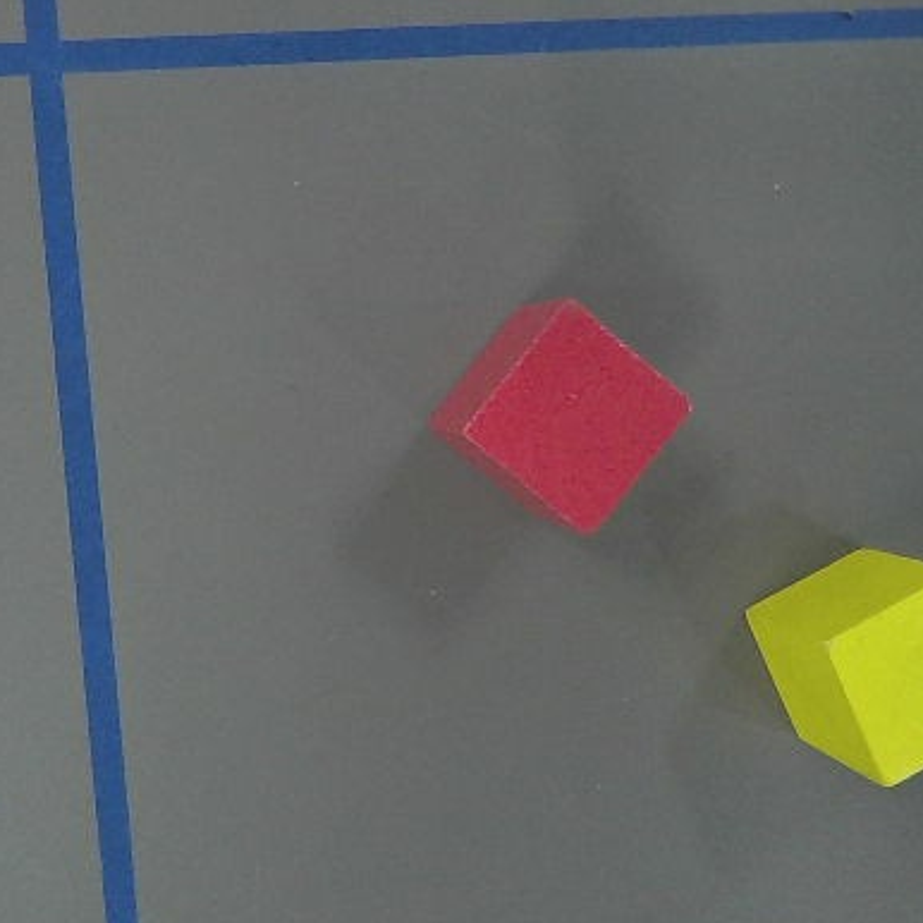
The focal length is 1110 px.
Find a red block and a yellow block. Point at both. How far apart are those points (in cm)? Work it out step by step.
Red block: pixel (558, 410), depth ≈ 31.8 cm
Yellow block: pixel (876, 649), depth ≈ 33.4 cm
Difference across the image ≈ 12.3 cm
Depth difference = 33.4 - 31.8 = 1.6 cm
Distance = √(difference across the image² + depth difference²) = √(12.3² + 1.6²) = 12.4 cm
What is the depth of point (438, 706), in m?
0.369
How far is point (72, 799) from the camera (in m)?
0.355
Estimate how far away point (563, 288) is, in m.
0.368
